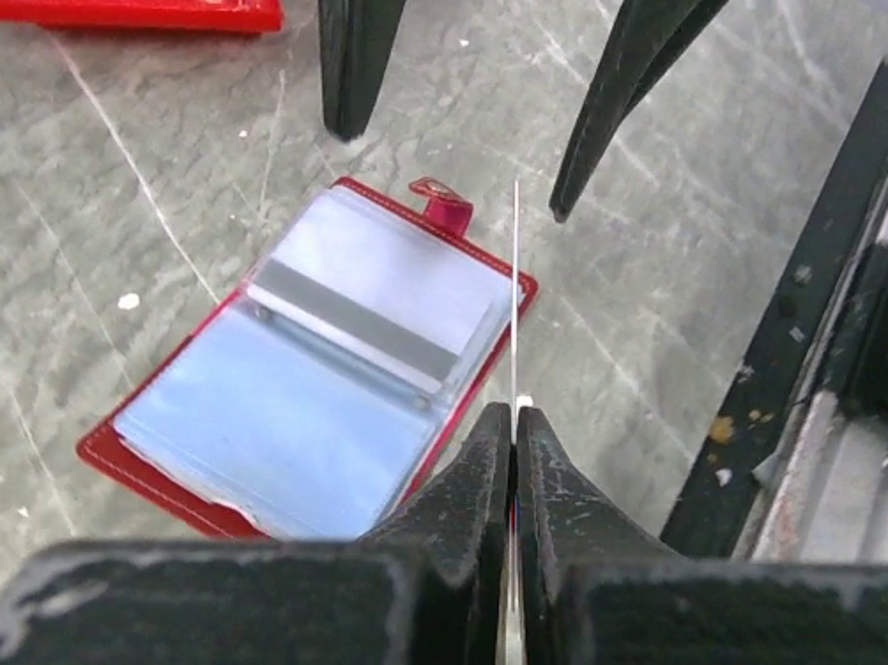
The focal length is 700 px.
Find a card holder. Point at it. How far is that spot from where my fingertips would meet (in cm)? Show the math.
Where the fingertips would meet: pixel (529, 430), depth ≈ 14.9 cm
Card holder: pixel (310, 404), depth ≈ 25.4 cm
Forward = object depth − fingertip depth = 25.4 − 14.9 = 10.5 cm
Right of the fingertips ≈ -7.9 cm
Down from the fingertips ≈ 0.4 cm
Total distance = √(forward² + right² + down²) = √(10.5² + (-7.9)² + 0.4²) = 13.1 cm
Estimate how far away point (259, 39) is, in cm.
34.9
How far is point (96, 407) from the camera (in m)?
0.246
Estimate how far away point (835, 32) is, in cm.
46.9
